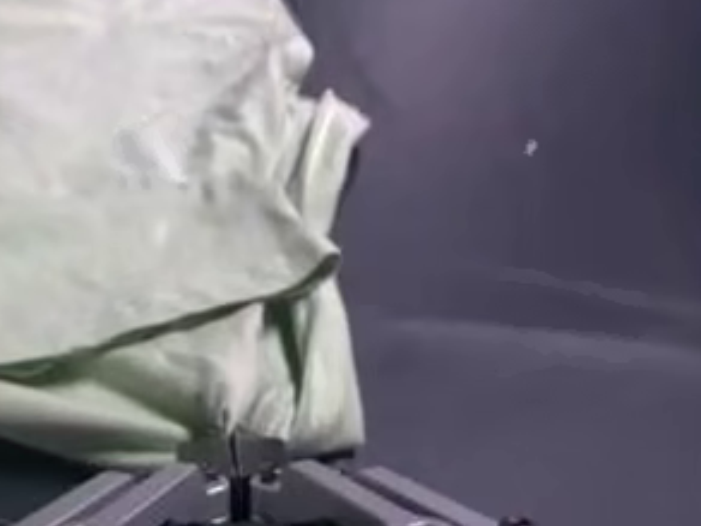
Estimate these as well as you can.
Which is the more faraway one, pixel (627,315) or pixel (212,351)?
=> pixel (627,315)
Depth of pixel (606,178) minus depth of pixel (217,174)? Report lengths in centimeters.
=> 9.0
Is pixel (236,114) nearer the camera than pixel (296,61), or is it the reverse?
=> pixel (236,114)
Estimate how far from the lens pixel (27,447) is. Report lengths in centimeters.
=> 23.6
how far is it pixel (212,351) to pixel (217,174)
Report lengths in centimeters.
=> 8.9
